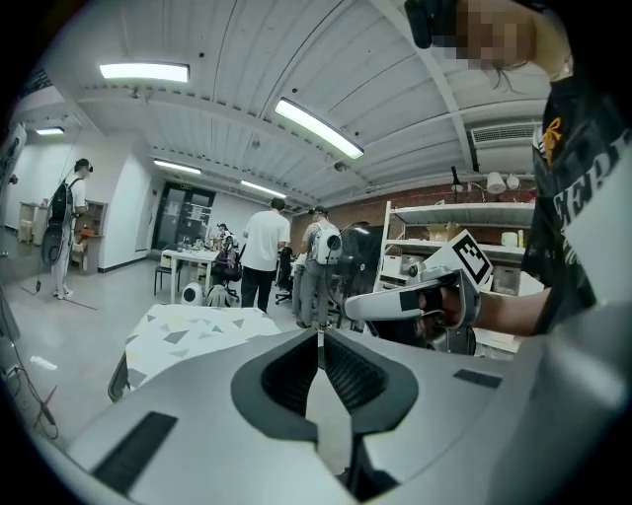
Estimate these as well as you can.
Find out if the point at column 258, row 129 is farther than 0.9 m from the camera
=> yep
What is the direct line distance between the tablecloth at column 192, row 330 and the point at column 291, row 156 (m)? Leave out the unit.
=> 3.41
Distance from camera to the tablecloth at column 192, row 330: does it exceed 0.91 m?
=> nope
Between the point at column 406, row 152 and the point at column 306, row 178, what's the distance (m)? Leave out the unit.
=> 2.49
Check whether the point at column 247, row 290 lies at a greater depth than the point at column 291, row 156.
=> nope
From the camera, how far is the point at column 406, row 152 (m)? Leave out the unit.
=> 2.02
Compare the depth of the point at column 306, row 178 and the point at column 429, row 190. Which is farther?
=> point at column 306, row 178
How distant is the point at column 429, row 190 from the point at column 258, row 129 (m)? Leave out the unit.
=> 3.06
